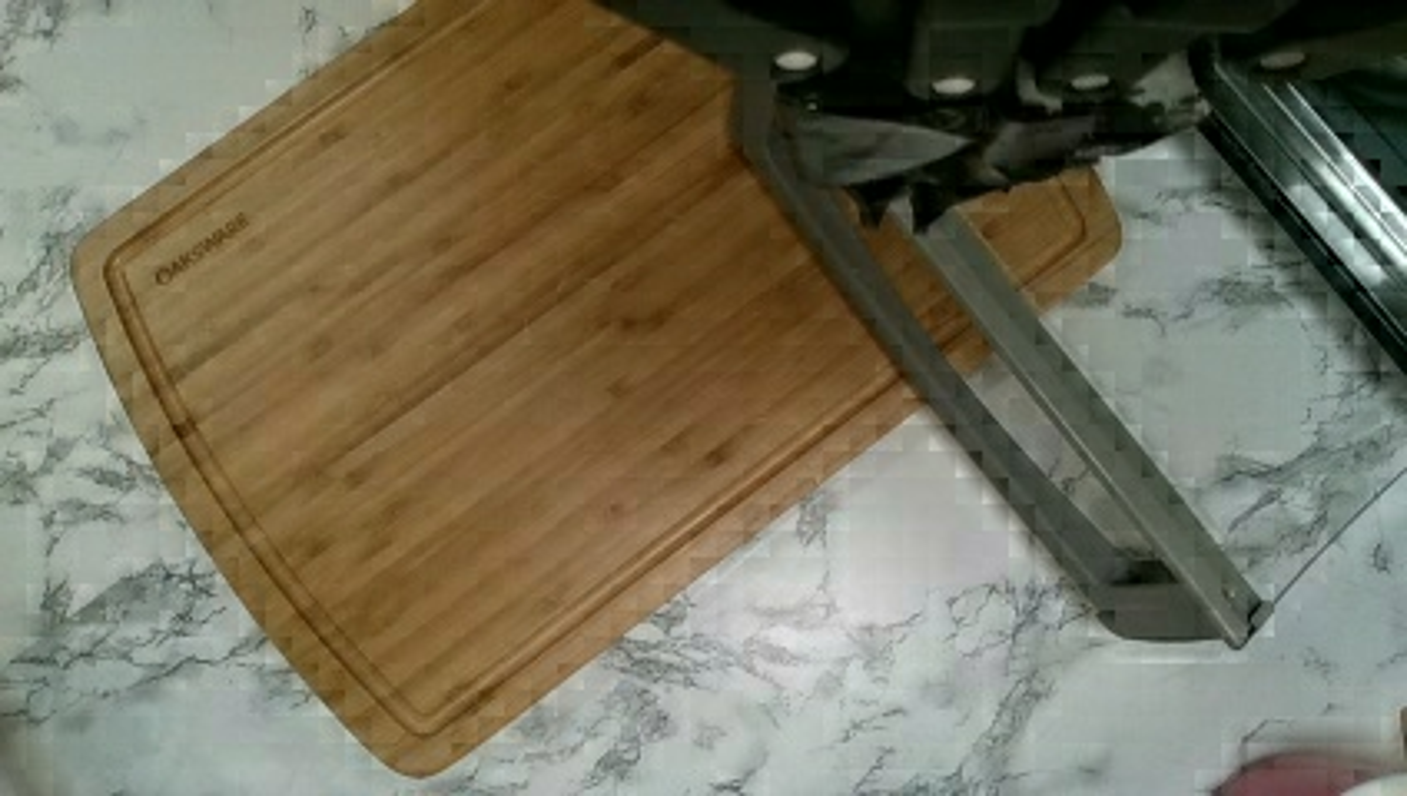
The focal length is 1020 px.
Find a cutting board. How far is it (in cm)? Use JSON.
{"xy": [499, 349], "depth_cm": 45.8}
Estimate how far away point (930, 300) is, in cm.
45.5
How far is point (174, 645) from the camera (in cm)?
45.4
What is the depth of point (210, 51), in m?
0.495
